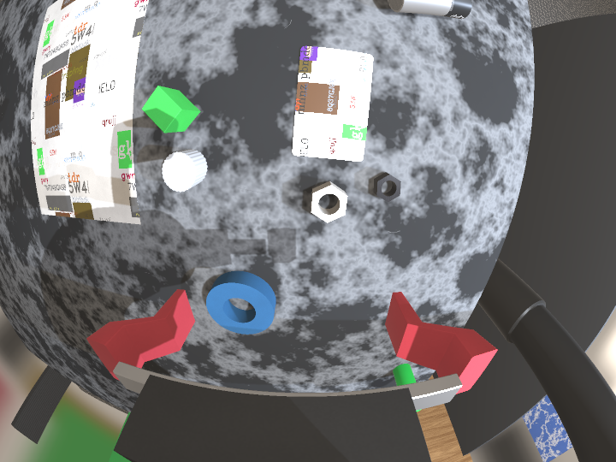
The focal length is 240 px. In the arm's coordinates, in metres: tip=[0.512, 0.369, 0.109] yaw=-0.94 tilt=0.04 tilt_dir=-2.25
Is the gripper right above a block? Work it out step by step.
Block: at (170, 109)
Going straight down, the gripper lands at: (294, 225)
Gap right in the picture: about -0.081 m
Gap up in the picture: about 0.096 m
Picture right, in the arm's axes = (cos(yaw), sin(yaw)) = (cos(-0.94), sin(-0.94)) = (0.590, -0.808)
Picture up, in the arm's axes = (-sin(yaw), cos(yaw)) = (0.808, 0.590)
Move = gap right * picture right + gap up * picture up = -0.081 * (0.590, -0.808) + 0.096 * (0.808, 0.590) = (0.030, 0.122) m
Target = tip + move = (0.512, 0.369) + (0.030, 0.122) = (0.542, 0.491) m
Distance to move = sqrt(0.030^2 + 0.122^2) = 0.126 m
Lined up (within 0.02 m)? 0.126 >= 0.02, so no
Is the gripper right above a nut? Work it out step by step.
Nut: at (331, 211)
Going straight down, the gripper lands at: (294, 225)
Gap right in the picture: about 0.029 m
Gap up in the picture: about 0.014 m
Picture right, in the arm's axes = (cos(yaw), sin(yaw)) = (cos(-0.94), sin(-0.94)) = (0.590, -0.808)
Picture up, in the arm's axes = (-sin(yaw), cos(yaw)) = (0.808, 0.590)
Move = gap right * picture right + gap up * picture up = 0.029 * (0.590, -0.808) + 0.014 * (0.808, 0.590) = (0.028, -0.015) m
Target = tip + move = (0.512, 0.369) + (0.028, -0.015) = (0.540, 0.354) m
Distance to move = sqrt(0.028^2 + (-0.015)^2) = 0.032 m
Lined up (within 0.02 m)? 0.032 >= 0.02, so no
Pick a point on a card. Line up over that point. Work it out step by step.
Card: at (332, 103)
Going straight down, the gripper lands at: (294, 225)
Gap right in the picture: about 0.029 m
Gap up in the picture: about 0.095 m
Picture right, in the arm's axes = (cos(yaw), sin(yaw)) = (cos(-0.94), sin(-0.94)) = (0.590, -0.808)
Picture up, in the arm's axes = (-sin(yaw), cos(yaw)) = (0.808, 0.590)
Move = gap right * picture right + gap up * picture up = 0.029 * (0.590, -0.808) + 0.095 * (0.808, 0.590) = (0.094, 0.033) m
Target = tip + move = (0.512, 0.369) + (0.094, 0.033) = (0.606, 0.402) m
Distance to move = sqrt(0.094^2 + 0.033^2) = 0.100 m
Lined up before the move (within 0.02 m)? 0.100 >= 0.02, so no
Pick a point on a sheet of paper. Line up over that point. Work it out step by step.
Sheet of paper: at (91, 114)
Going straight down, the gripper lands at: (294, 225)
Gap right in the picture: about -0.201 m
Gap up in the picture: about 0.120 m
Picture right, in the arm's axes = (cos(yaw), sin(yaw)) = (cos(-0.94), sin(-0.94)) = (0.590, -0.808)
Picture up, in the arm's axes = (-sin(yaw), cos(yaw)) = (0.808, 0.590)
Move = gap right * picture right + gap up * picture up = -0.201 * (0.590, -0.808) + 0.120 * (0.808, 0.590) = (-0.022, 0.233) m
Target = tip + move = (0.512, 0.369) + (-0.022, 0.233) = (0.490, 0.602) m
Distance to move = sqrt((-0.022)^2 + 0.233^2) = 0.234 m
Lined up before the move (within 0.02 m)? 0.234 >= 0.02, so no
